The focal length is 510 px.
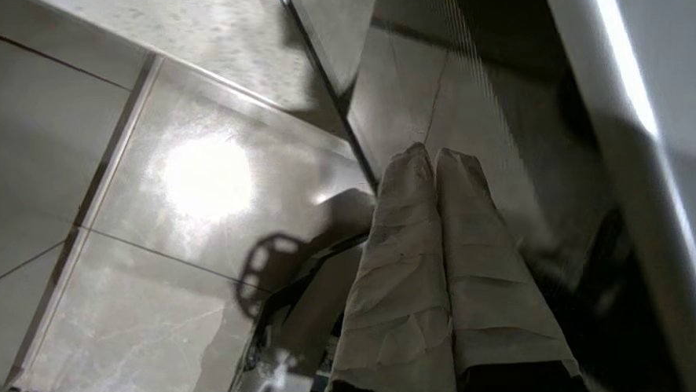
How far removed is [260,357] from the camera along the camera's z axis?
97.9 cm

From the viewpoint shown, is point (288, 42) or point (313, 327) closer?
point (288, 42)

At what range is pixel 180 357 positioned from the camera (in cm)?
112.1

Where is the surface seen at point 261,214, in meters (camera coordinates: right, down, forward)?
(-0.179, 0.039, 1.084)

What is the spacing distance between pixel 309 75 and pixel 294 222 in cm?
78.4

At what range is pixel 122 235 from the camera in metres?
1.050

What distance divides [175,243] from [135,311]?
0.170m

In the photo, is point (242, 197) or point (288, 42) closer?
point (288, 42)

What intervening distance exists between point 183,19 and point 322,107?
0.098 metres

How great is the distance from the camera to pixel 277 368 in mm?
973

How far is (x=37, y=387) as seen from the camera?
42.82 inches

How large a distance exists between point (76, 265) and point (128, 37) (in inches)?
34.63

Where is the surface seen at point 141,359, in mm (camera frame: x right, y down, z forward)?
(-439, 348, 1109)

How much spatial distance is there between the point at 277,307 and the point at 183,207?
0.932 feet

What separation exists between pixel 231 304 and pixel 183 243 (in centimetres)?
16.7

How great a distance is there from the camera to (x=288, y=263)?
1111 mm

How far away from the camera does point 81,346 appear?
42.66 inches

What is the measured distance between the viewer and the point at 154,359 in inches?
43.86

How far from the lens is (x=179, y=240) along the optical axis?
1.069 meters

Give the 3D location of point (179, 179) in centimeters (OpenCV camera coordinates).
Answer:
(-33.7, -3.4, 104.5)
